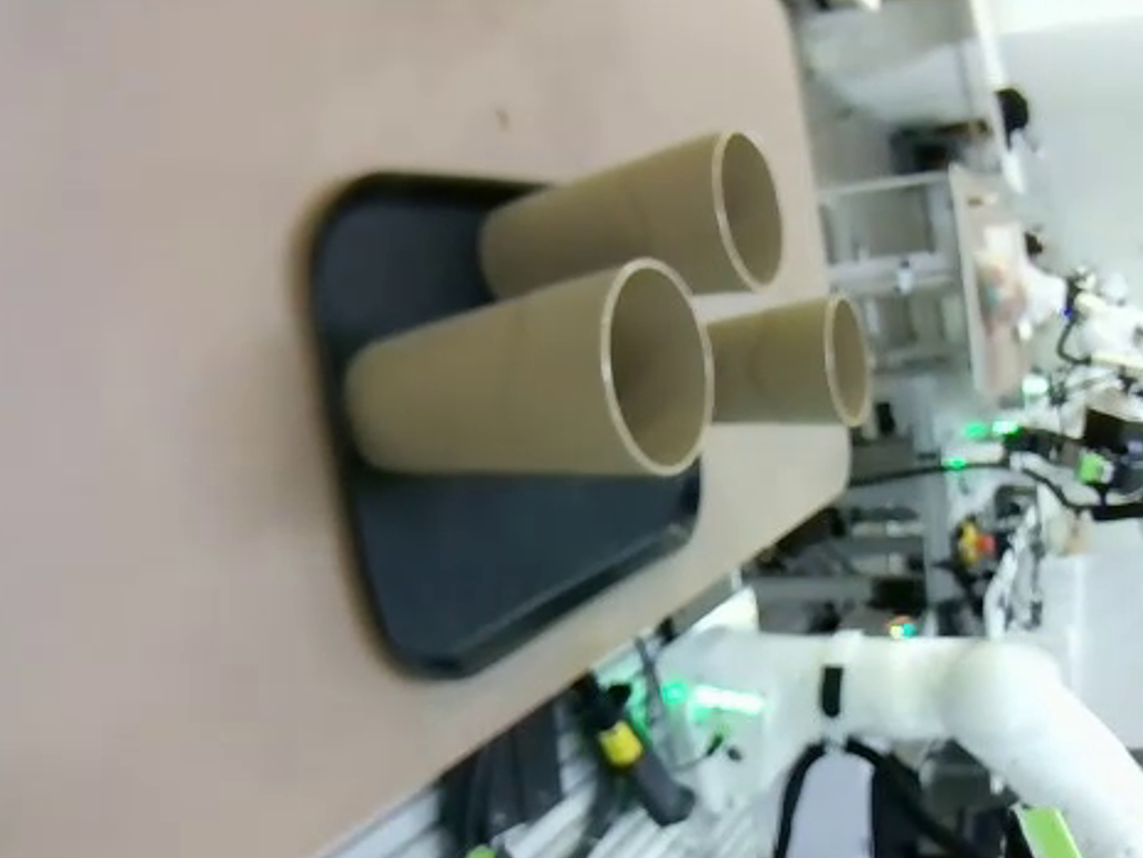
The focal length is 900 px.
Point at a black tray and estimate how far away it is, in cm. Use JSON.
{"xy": [471, 560], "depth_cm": 48.4}
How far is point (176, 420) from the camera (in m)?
0.324
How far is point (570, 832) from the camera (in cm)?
79.5
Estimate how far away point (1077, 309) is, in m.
2.071
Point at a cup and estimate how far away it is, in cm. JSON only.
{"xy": [580, 375], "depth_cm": 32.1}
